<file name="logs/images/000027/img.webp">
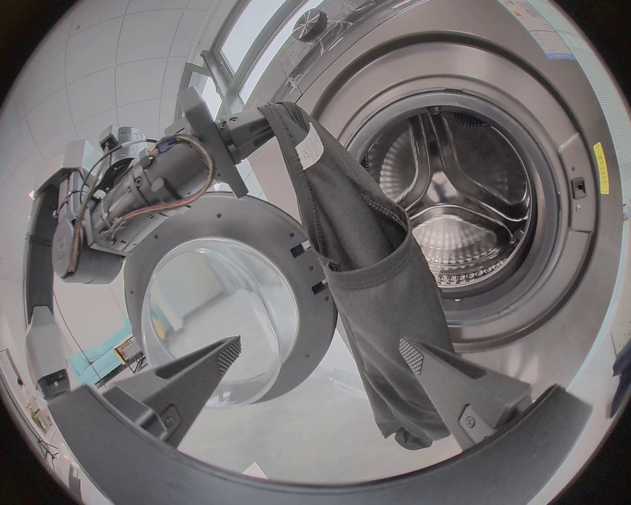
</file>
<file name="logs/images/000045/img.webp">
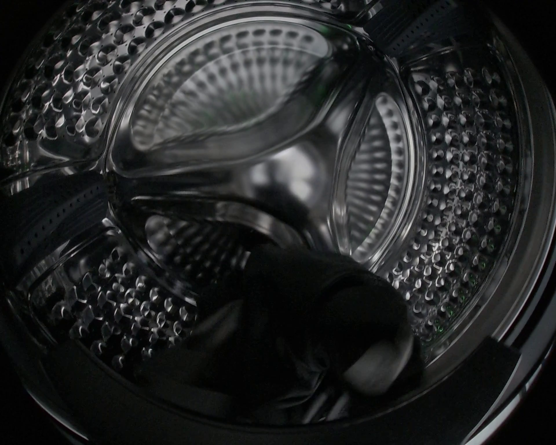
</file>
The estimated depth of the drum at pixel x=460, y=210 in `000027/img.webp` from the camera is 35.9 centimetres.
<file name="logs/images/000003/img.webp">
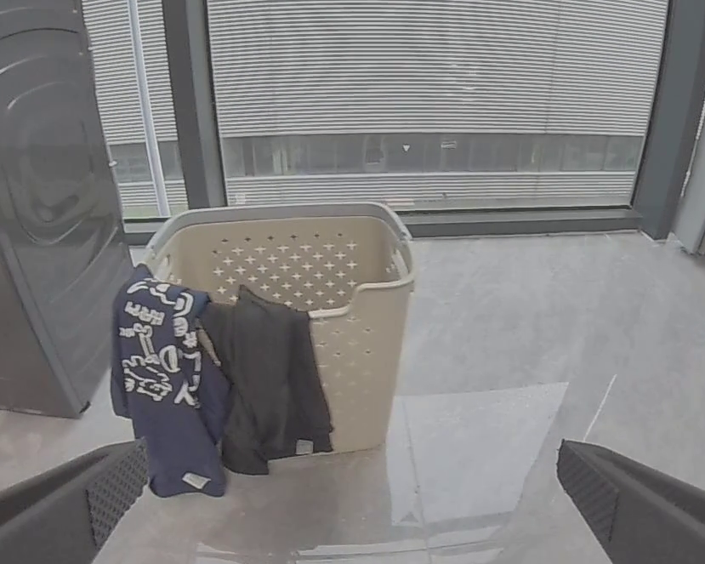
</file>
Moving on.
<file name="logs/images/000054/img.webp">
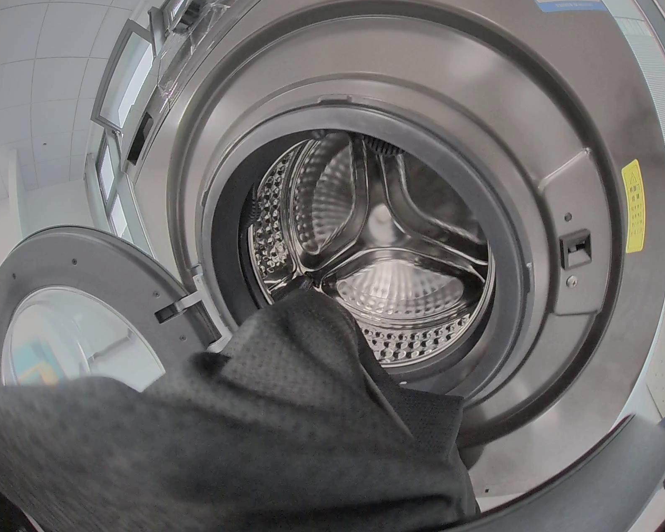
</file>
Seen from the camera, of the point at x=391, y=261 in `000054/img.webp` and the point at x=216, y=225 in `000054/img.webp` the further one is the point at x=391, y=261 in `000054/img.webp`.
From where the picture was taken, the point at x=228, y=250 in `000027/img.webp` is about 26.9 centimetres away.
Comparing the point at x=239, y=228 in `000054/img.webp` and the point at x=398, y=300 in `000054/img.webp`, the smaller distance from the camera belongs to the point at x=239, y=228 in `000054/img.webp`.
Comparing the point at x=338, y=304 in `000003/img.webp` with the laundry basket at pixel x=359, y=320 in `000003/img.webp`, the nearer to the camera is the laundry basket at pixel x=359, y=320 in `000003/img.webp`.
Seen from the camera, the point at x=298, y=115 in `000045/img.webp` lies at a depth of 13.0 centimetres.
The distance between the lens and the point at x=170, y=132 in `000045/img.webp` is 13.4 centimetres.
